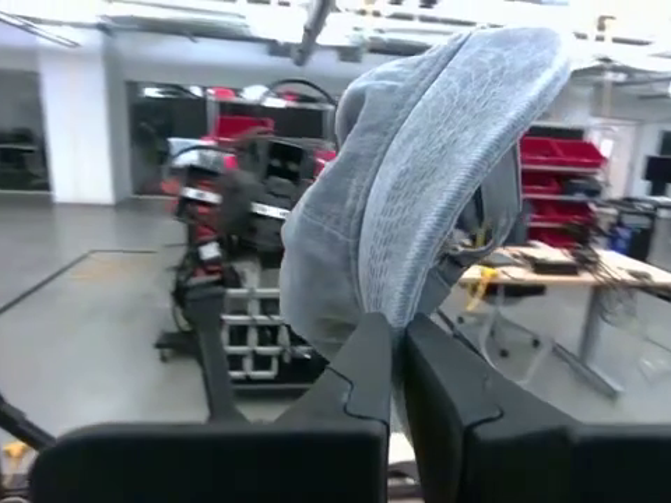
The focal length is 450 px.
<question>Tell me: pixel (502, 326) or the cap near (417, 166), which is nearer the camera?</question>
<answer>The cap near (417, 166)</answer>
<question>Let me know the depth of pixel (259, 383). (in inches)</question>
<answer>100.2 inches</answer>
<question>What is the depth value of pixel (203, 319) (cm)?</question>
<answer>75.5 centimeters</answer>
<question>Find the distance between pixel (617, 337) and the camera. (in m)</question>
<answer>3.641 meters</answer>
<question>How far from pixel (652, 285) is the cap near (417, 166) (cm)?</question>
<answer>310.1 centimeters</answer>
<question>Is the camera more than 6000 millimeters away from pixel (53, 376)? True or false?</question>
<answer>False</answer>
